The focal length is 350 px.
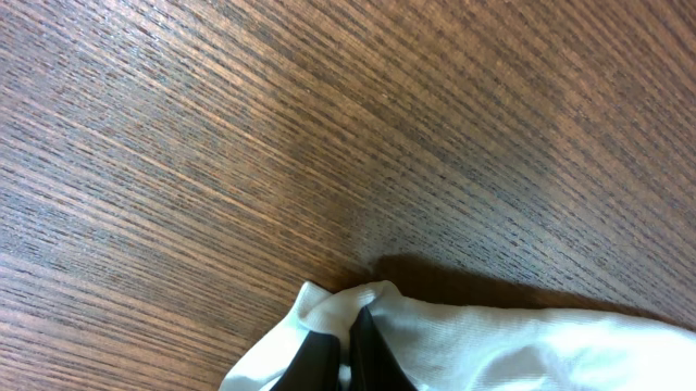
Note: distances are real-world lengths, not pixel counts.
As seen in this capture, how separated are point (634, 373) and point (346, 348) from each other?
11.5cm

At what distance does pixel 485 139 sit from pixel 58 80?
9.3 cm

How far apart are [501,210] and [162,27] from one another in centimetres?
9.0

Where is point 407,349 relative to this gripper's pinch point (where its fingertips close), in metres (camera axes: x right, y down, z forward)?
(0.018, 0.011, 0.008)

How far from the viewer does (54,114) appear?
70mm

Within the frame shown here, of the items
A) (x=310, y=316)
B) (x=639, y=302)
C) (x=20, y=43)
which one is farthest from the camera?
(x=639, y=302)

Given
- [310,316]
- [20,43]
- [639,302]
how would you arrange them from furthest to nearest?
[639,302], [310,316], [20,43]

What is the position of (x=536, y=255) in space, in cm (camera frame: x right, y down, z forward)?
(5.5, 1.7, 10.2)

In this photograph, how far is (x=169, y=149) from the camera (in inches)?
3.00

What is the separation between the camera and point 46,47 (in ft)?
0.22

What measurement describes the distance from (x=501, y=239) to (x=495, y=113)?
0.116 ft

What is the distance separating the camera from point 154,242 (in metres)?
0.08

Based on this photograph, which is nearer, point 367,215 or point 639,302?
point 367,215

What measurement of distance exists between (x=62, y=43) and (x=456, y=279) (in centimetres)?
10.6

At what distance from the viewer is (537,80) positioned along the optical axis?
85 mm

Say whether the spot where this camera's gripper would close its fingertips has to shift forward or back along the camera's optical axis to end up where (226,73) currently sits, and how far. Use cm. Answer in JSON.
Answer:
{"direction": "back", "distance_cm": 2.2}

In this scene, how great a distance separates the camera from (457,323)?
10.3cm

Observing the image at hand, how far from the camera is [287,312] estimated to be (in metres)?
0.10

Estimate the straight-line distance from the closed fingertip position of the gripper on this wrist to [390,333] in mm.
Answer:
15

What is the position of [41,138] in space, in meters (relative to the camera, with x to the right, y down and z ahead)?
(-0.063, -0.012, 0.071)

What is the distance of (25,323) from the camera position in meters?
0.08

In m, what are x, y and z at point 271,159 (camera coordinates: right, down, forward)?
(-0.018, -0.008, 0.080)

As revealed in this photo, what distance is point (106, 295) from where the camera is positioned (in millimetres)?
85

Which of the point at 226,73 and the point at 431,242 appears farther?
the point at 431,242

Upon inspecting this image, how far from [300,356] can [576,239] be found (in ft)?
0.28

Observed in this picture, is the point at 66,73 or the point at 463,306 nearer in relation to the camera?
the point at 66,73

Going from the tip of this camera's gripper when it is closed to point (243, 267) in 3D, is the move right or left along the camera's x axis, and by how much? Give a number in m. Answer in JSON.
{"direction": "left", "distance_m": 0.025}
